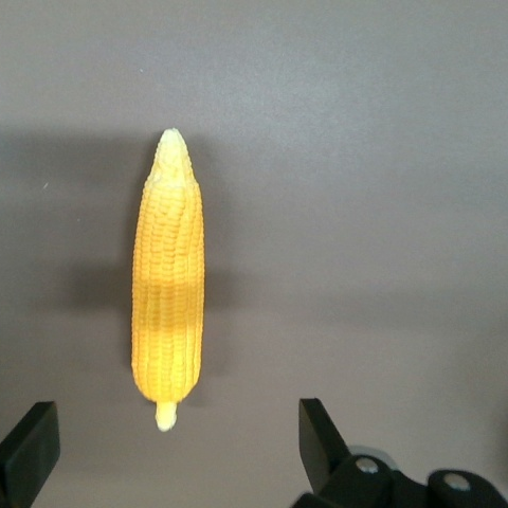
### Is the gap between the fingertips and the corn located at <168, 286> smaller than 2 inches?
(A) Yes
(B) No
(B) No

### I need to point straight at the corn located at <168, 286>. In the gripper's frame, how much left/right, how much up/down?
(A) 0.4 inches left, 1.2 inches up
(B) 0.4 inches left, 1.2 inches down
(A) 0.4 inches left, 1.2 inches up

